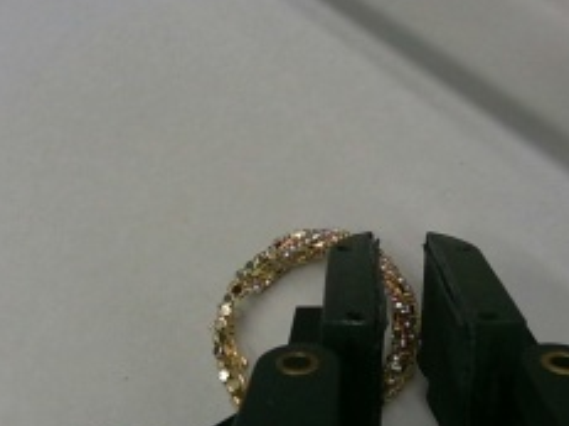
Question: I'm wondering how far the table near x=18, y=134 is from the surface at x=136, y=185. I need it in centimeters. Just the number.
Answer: 5.5

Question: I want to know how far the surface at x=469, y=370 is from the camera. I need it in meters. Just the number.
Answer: 0.069

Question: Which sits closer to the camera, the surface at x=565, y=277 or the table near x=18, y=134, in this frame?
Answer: surface at x=565, y=277

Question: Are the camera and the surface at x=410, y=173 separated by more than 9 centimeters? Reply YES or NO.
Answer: YES.

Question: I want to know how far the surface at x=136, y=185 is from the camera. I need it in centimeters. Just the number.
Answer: 15.9

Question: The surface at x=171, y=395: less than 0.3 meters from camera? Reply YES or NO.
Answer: YES.

